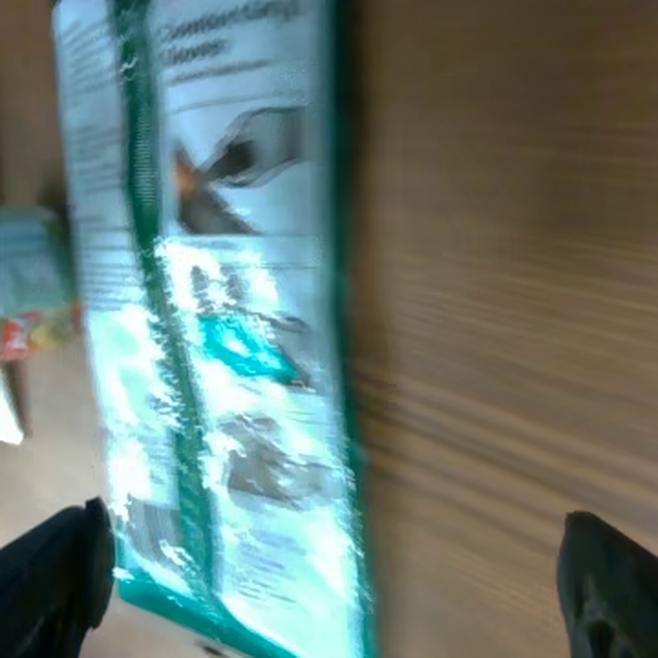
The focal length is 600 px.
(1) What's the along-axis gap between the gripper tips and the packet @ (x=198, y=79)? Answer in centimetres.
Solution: 12.4 cm.
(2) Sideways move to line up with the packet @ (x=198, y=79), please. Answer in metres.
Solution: Left 0.038 m.
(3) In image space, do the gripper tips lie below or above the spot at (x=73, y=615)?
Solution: Above.
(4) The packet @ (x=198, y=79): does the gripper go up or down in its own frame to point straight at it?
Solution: Up.
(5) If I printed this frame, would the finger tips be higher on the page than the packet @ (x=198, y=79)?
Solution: No.
